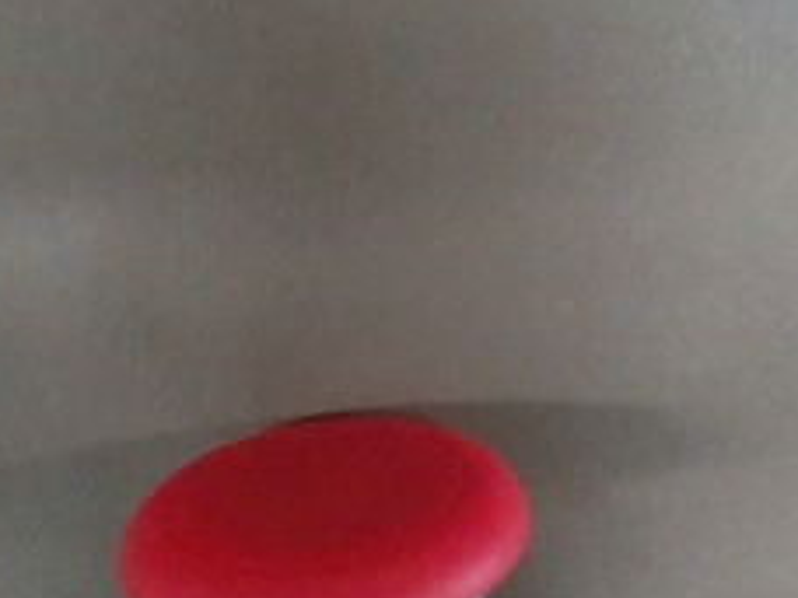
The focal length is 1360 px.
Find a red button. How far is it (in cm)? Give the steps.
Pixel: (316, 547)
Edge pixels: (120, 547), (523, 547)
Span in the image = 523 − 120 = 403 px
Real span ≈ 3.9 cm
Depth = focal length × real span / span in the image = 1360 × 3.9 / 403 = 13.2 cm
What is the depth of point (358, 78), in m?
0.135
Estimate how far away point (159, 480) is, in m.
0.149
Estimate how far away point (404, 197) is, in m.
0.139
